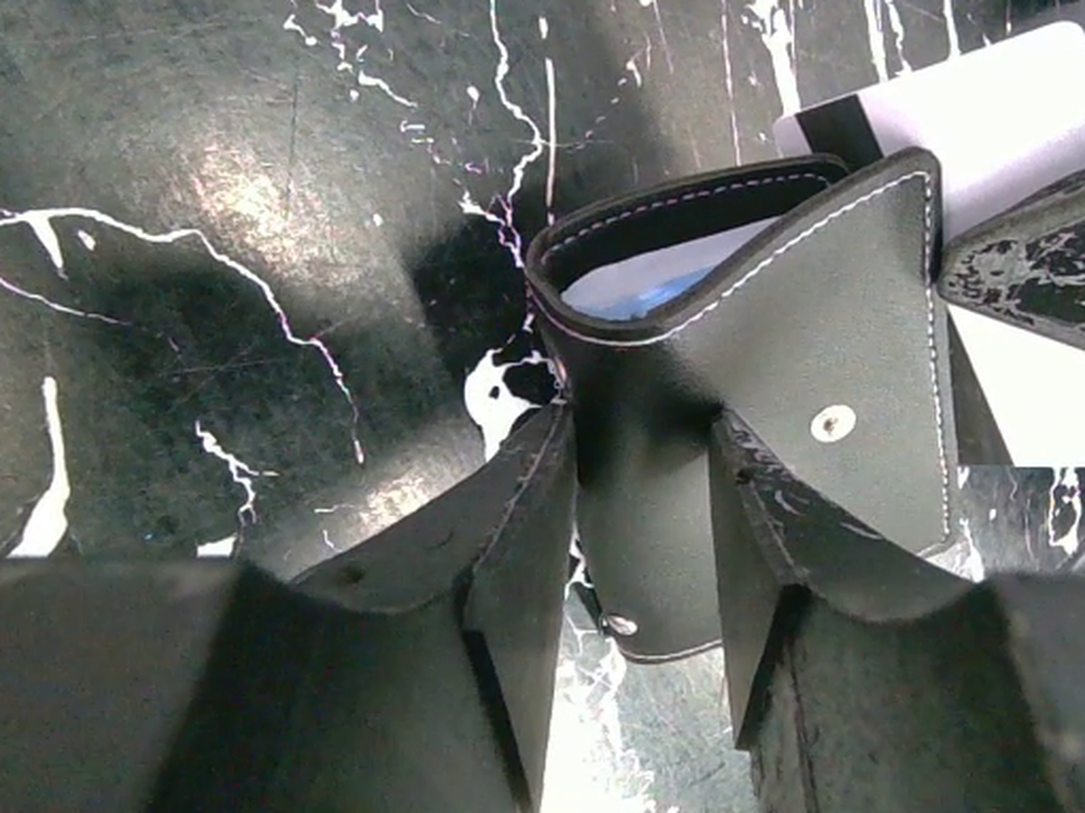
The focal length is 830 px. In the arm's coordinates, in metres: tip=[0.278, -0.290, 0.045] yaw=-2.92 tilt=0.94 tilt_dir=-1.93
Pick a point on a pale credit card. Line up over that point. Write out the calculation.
Pale credit card: at (1009, 122)
Spot straight below the gripper: (640, 427)
Error right in the picture ≈ 0.038 m
Error up in the picture ≈ 0.053 m
Picture right, in the arm's axes = (cos(yaw), sin(yaw)) = (cos(-2.92), sin(-2.92)) = (-0.976, -0.220)
Picture up, in the arm's axes = (-sin(yaw), cos(yaw)) = (0.220, -0.976)
Move = error right × picture right + error up × picture up = 0.038 × (-0.976, -0.220) + 0.053 × (0.220, -0.976) = (-0.025, -0.060) m
New position = tip + move = (0.278, -0.290) + (-0.025, -0.060) = (0.253, -0.350) m
Length of the move = √((-0.025)² + (-0.060)²) = 0.065 m
Lined up to begin with (within 0.02 m)? 0.065 ≥ 0.02, so no
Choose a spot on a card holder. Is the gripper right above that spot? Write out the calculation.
Card holder: at (818, 334)
Spot straight below the gripper: (640, 427)
Error right in the picture ≈ 0.022 m
Error up in the picture ≈ 0.018 m
Picture right, in the arm's axes = (cos(yaw), sin(yaw)) = (cos(-2.92), sin(-2.92)) = (-0.976, -0.220)
Picture up, in the arm's axes = (-sin(yaw), cos(yaw)) = (0.220, -0.976)
Move = error right × picture right + error up × picture up = 0.022 × (-0.976, -0.220) + 0.018 × (0.220, -0.976) = (-0.018, -0.022) m
New position = tip + move = (0.278, -0.290) + (-0.018, -0.022) = (0.260, -0.312) m
Length of the move = √((-0.018)² + (-0.022)²) = 0.028 m
Lined up (within 0.02 m)? 0.028 ≥ 0.02, so no
